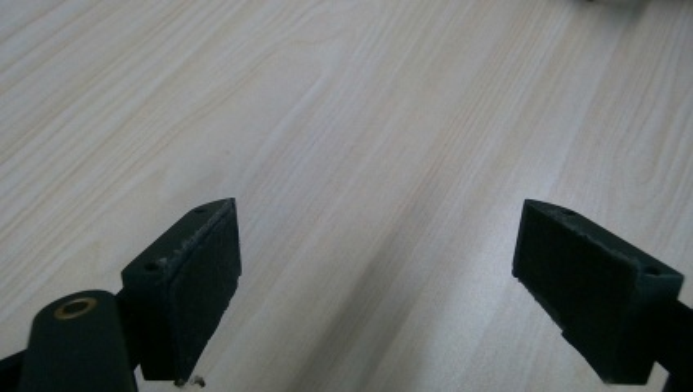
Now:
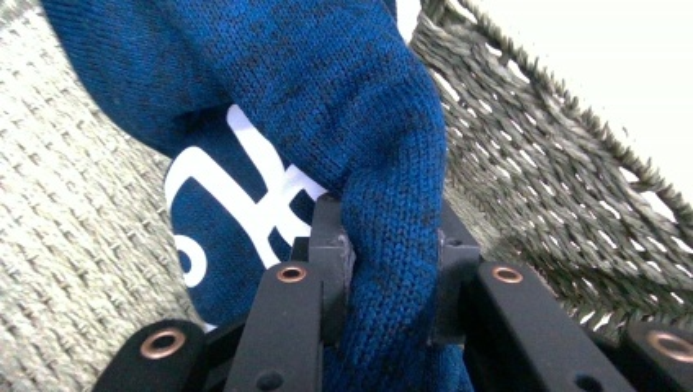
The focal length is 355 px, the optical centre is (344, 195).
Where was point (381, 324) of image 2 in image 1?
moved
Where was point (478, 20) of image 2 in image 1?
out of view
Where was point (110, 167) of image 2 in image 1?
out of view
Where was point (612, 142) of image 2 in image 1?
out of view
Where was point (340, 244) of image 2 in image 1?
moved
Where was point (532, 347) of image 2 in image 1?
on the gripper
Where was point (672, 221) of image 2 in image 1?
out of view
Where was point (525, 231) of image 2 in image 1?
out of view
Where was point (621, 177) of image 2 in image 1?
out of view
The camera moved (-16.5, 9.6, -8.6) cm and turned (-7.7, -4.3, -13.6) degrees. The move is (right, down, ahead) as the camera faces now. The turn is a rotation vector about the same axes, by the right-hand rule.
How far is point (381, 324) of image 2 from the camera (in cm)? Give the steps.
Same point in image 1: it moved, so can't triangulate
Depth by eye ≈ 7.4 cm
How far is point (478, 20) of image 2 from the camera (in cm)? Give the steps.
Same point in image 1: out of view, so can't triangulate
Depth by eye ≈ 10.6 cm
